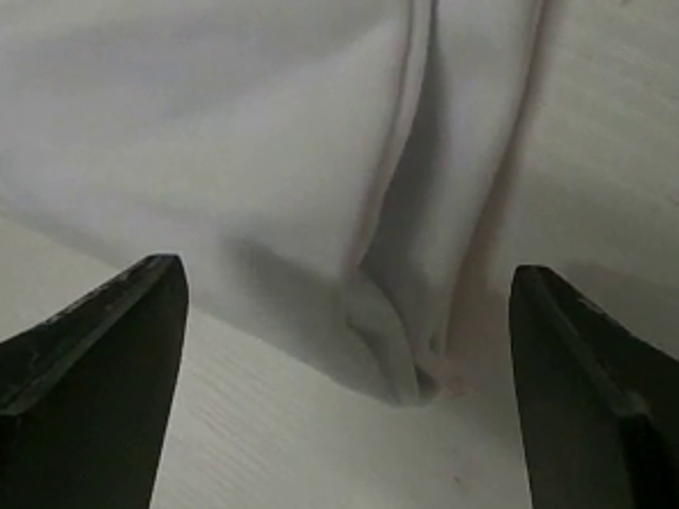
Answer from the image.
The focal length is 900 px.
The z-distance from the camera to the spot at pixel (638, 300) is 14.7 cm.
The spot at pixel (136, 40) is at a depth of 19.0 cm.
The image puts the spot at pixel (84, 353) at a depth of 10.4 cm.
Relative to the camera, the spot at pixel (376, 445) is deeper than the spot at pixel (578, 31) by 6.3 cm.
